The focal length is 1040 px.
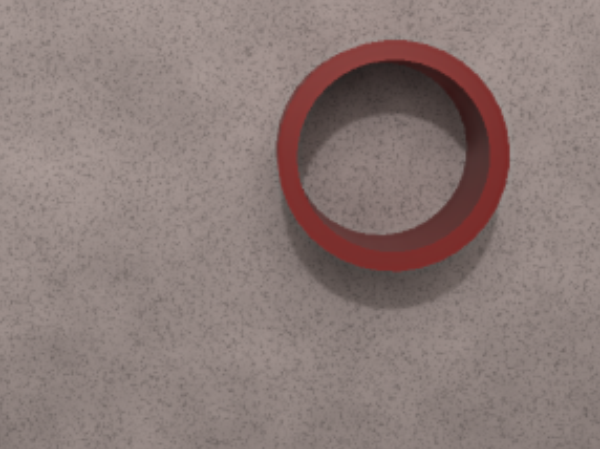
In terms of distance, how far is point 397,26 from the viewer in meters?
0.452

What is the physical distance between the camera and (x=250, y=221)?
461 millimetres

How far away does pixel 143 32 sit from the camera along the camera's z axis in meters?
0.448

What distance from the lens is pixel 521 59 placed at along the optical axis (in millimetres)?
456

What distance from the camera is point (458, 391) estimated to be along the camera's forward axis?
1.557 ft

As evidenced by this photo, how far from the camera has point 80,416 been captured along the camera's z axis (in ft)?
1.543

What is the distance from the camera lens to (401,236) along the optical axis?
453 millimetres

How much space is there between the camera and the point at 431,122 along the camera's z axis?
1.502ft
